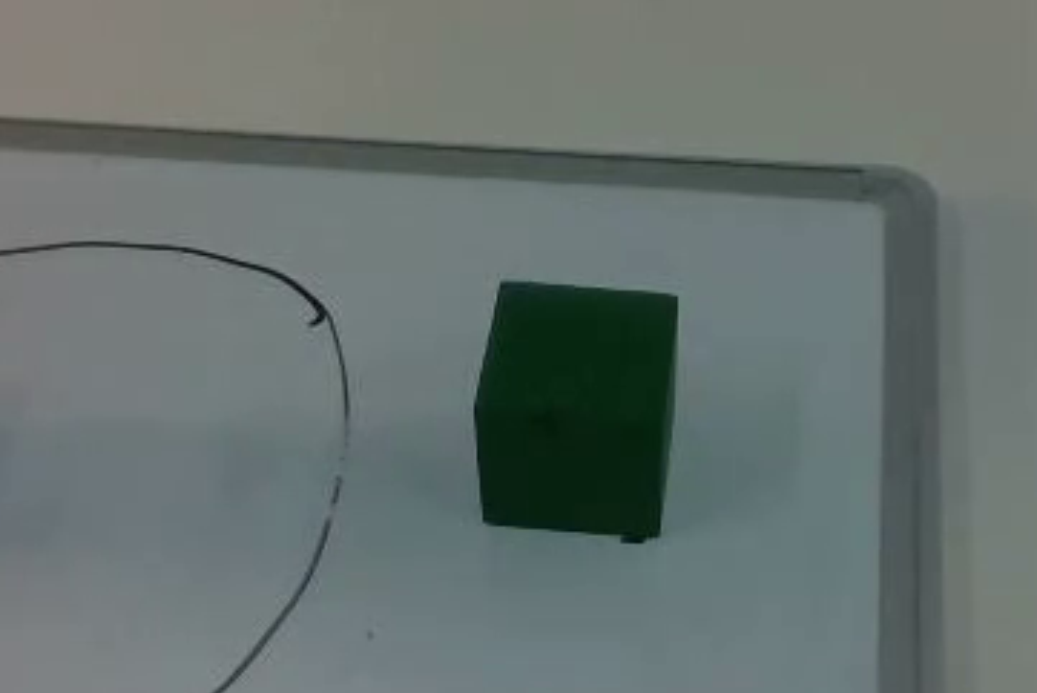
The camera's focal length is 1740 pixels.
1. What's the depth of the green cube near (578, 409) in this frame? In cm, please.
44.9 cm
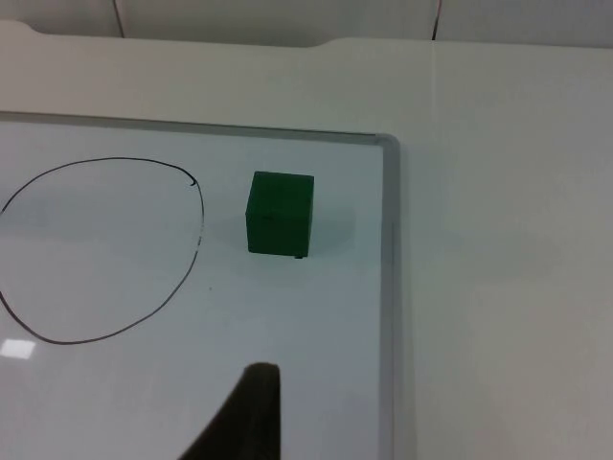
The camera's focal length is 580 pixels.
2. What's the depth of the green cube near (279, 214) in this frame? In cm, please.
44.8 cm
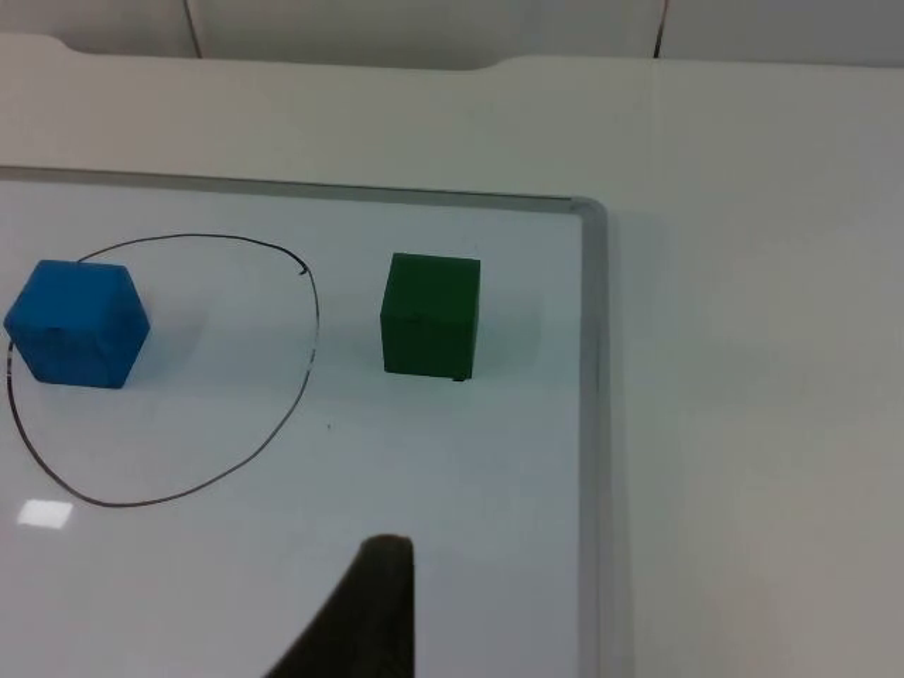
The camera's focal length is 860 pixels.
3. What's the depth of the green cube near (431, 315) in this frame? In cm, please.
44.9 cm
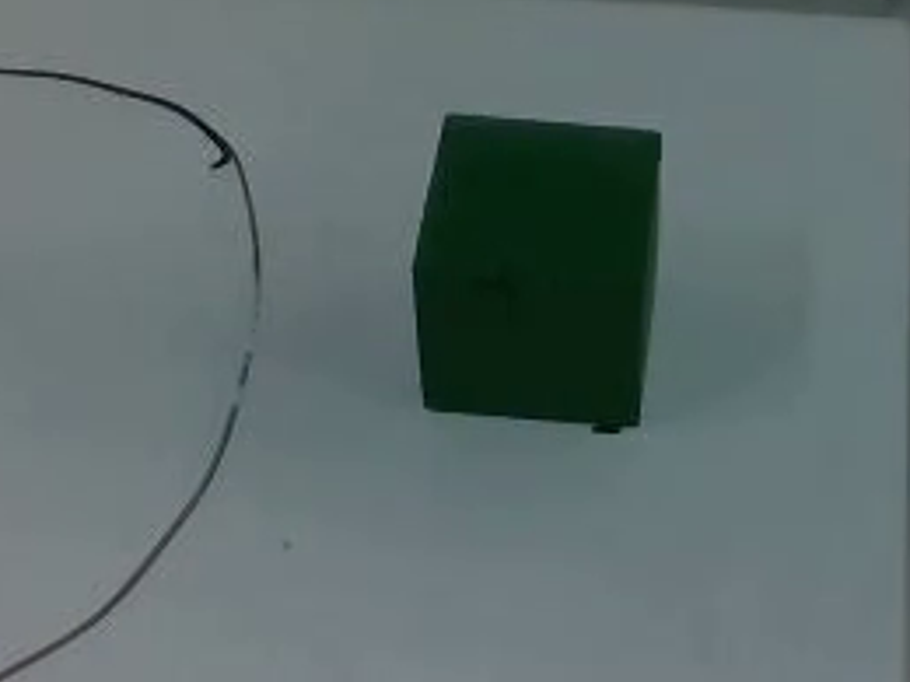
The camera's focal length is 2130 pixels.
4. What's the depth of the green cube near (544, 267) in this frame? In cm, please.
44.8 cm
